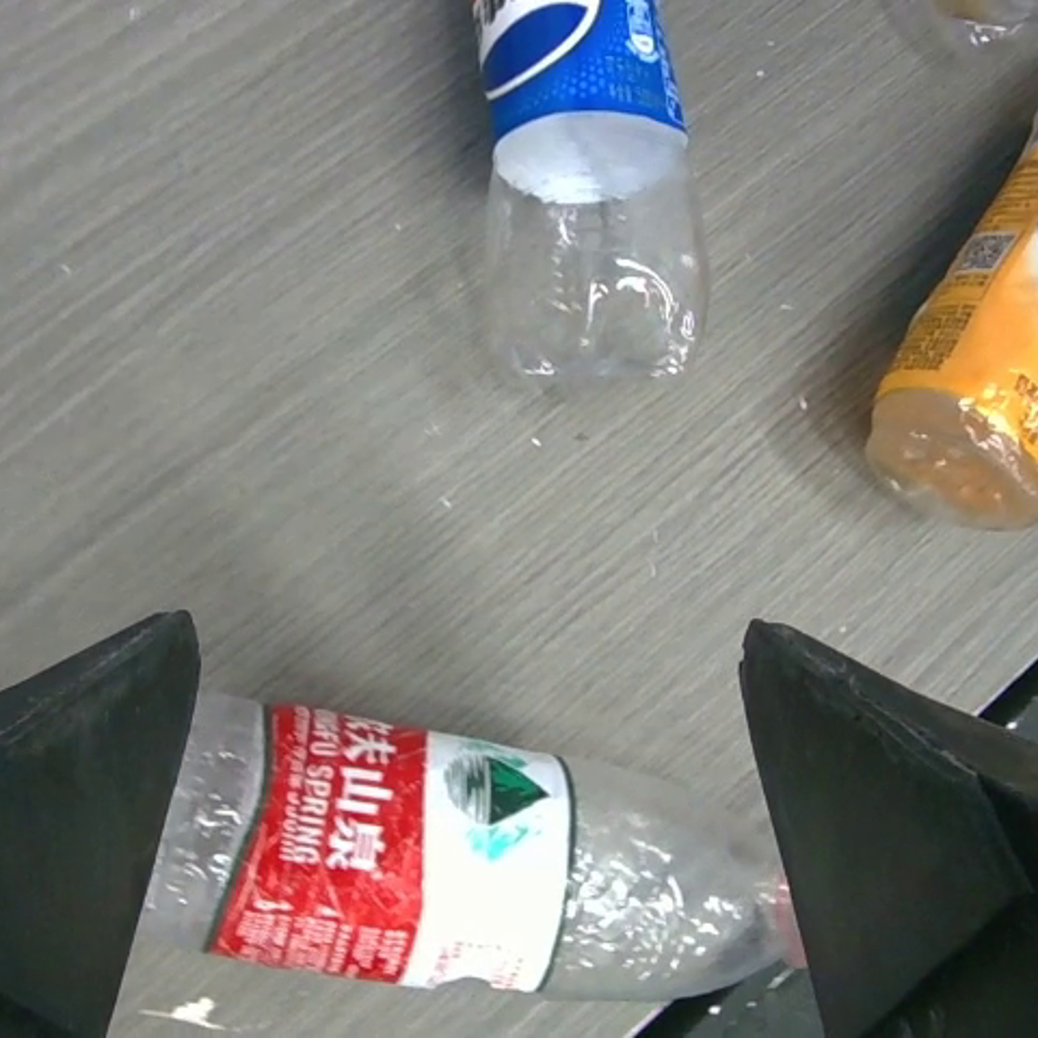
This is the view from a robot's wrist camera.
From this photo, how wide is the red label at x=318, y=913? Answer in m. About 0.041 metres.
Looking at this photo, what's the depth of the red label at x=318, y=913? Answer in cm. About 22.0 centimetres.
